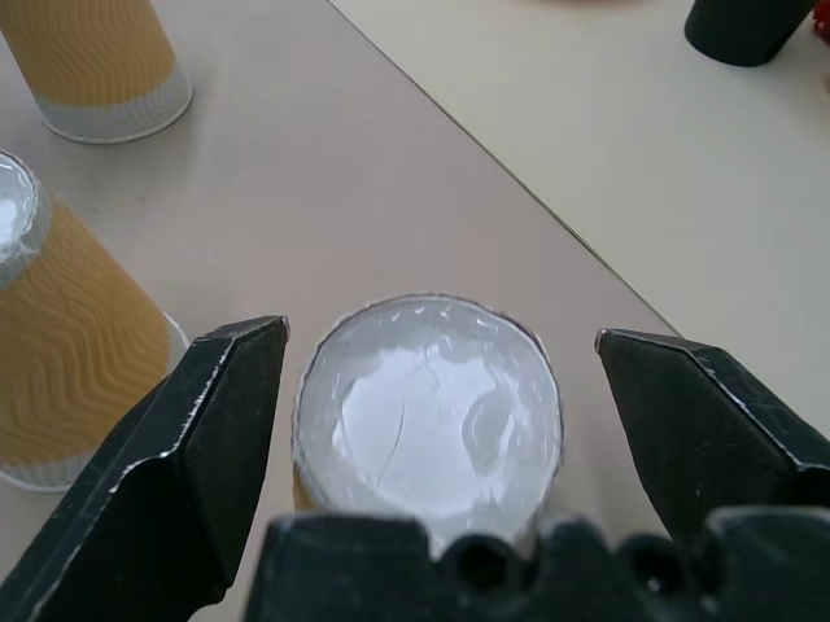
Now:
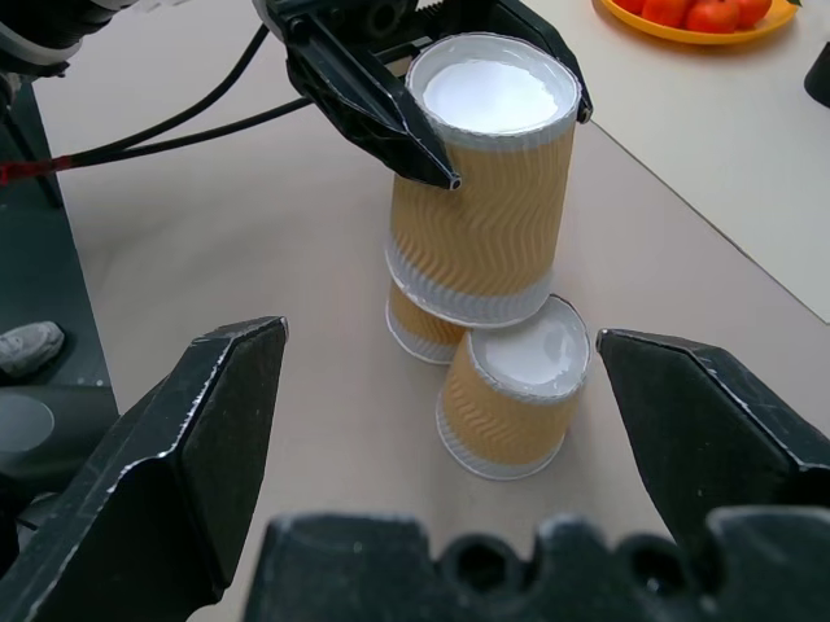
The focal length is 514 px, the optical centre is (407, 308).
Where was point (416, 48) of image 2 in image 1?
out of view
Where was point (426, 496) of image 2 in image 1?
out of view
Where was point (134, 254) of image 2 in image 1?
out of view
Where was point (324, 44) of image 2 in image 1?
out of view
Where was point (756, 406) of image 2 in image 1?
on the gripper
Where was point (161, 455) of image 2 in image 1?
on the gripper
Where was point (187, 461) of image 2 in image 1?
on the gripper
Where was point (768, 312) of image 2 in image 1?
hidden
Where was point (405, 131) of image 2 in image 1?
out of view
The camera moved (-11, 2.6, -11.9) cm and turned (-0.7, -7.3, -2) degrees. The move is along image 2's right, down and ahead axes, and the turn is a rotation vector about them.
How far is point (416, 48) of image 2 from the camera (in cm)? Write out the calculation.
Same point in image 1: out of view, so can't triangulate
Depth by eye ~ 19.5 cm
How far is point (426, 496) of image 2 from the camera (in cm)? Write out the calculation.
Same point in image 1: out of view, so can't triangulate
Depth by eye ~ 24.9 cm
